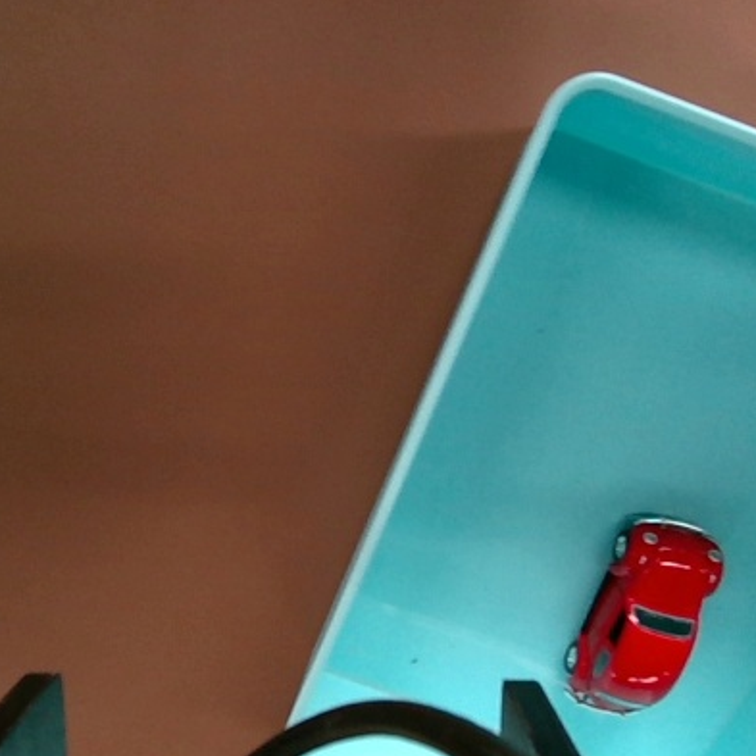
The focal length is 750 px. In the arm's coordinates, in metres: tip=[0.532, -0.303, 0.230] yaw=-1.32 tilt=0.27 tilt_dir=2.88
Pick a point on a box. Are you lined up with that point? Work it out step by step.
Box: pixel (487, 401)
Going straight down, the gripper lands at: (364, 411)
Gap right in the image: about 0.057 m
Gap up in the image: about 0.003 m
Image right, in the arm's axes = (cos(yaw), sin(yaw)) = (cos(-1.32), sin(-1.32)) = (0.248, -0.969)
Image up, in the arm's axes = (-sin(yaw), cos(yaw)) = (0.969, 0.248)
Move = gap right * image right + gap up * image up = 0.057 * (0.248, -0.969) + 0.003 * (0.969, 0.248) = (0.017, -0.054) m
Target = tip + move = (0.532, -0.303) + (0.017, -0.054) = (0.549, -0.357) m
Distance to move = sqrt(0.017^2 + (-0.054)^2) = 0.057 m
Lined up (within 0.02 m)? 0.057 >= 0.02, so no
